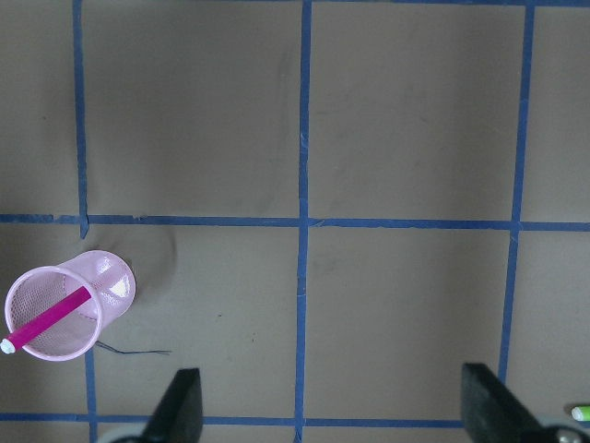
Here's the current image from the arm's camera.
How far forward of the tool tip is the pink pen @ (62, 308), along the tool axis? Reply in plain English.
Depth-wise, along the approach, the pink pen @ (62, 308) lies in front of the fingers by 24.7 centimetres.
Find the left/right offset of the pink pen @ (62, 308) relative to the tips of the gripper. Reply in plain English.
The side-to-side move that centers the gripper on the pink pen @ (62, 308) is 23.9 centimetres to the left.
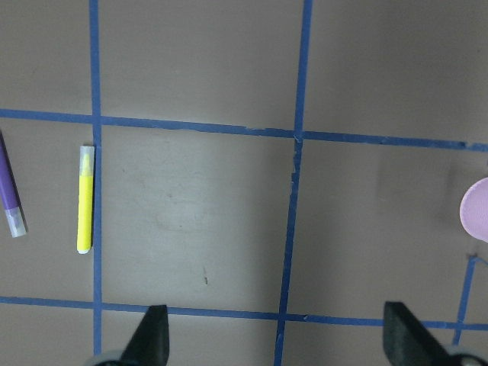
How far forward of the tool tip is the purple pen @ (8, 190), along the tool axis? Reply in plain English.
Depth-wise, along the approach, the purple pen @ (8, 190) lies in front of the fingers by 26.3 centimetres.
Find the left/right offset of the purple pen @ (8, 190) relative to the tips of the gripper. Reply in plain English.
The side-to-side move that centers the gripper on the purple pen @ (8, 190) is 29.9 centimetres to the left.
